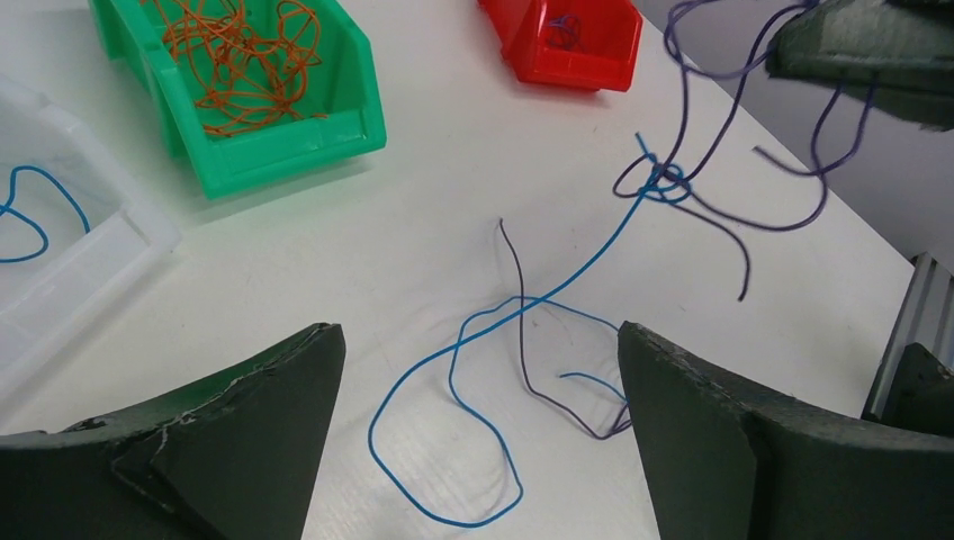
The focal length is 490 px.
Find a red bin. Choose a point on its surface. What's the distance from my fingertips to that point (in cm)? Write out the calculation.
Where the fingertips would meet: at (478, 334), depth ≈ 14.9 cm
Red bin: at (567, 38), depth ≈ 52.8 cm
Ahead = object depth − fingertip depth = 52.8 − 14.9 = 37.9 cm
Right of the fingertips ≈ 9.3 cm
Down from the fingertips ≈ -27.4 cm
Straight-line distance = √(ahead² + right² + down²) = √(37.9² + 9.3² + (-27.4)²) = 47.7 cm
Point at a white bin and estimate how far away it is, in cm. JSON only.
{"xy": [57, 287], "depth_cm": 20.4}
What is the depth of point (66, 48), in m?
0.313
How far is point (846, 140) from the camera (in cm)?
61.9
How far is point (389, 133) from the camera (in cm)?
37.8
